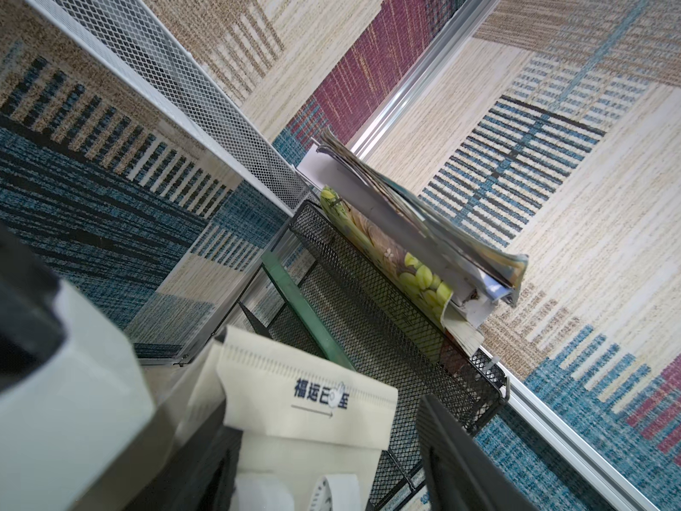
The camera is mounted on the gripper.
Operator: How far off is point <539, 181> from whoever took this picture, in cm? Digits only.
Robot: 43.6
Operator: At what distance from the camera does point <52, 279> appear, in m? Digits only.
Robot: 0.051
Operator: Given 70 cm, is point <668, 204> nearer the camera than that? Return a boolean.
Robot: True
